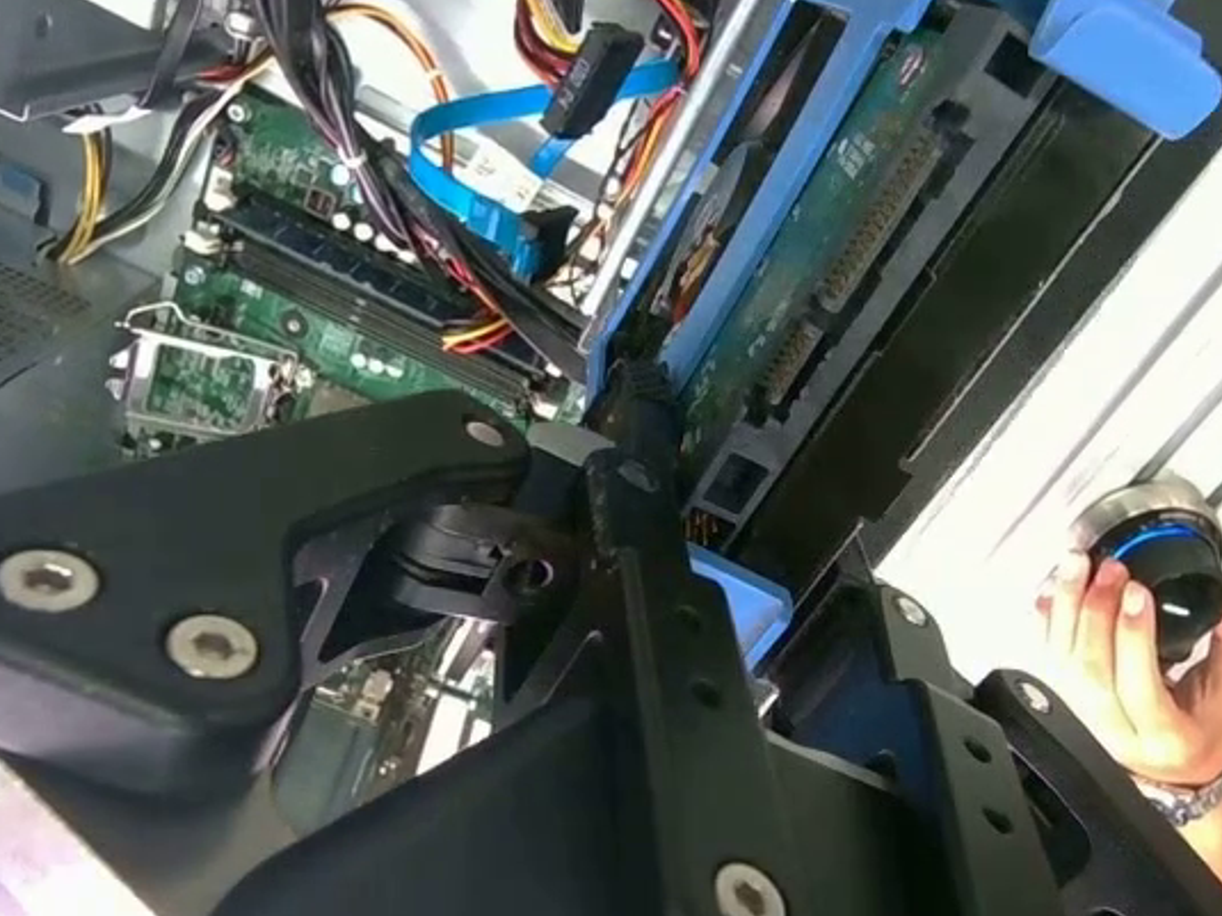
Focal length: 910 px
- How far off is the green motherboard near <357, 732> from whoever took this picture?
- I'd say 18.0 inches.
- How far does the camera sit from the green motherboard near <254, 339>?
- About 15.1 inches.
